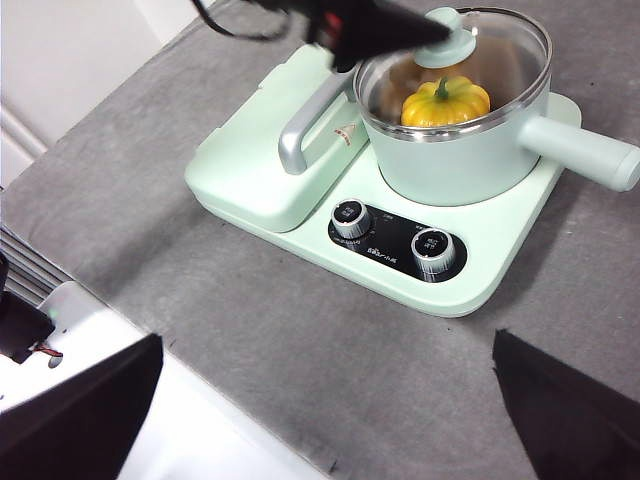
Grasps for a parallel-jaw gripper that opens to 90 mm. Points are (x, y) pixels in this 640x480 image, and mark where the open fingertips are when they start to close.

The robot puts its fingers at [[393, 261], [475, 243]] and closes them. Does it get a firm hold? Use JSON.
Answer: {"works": true}

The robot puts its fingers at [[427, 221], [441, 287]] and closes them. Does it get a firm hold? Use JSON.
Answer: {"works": false, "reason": "blocked"}

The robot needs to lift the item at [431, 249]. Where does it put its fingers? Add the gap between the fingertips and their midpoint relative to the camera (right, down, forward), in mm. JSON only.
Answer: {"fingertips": [[402, 260], [467, 247]], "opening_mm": 53, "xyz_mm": [88, 13, 373]}

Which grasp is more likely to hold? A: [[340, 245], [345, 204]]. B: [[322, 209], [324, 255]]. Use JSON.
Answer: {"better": "A", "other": "misses"}

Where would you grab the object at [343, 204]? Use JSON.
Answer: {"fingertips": [[320, 210], [390, 235]]}

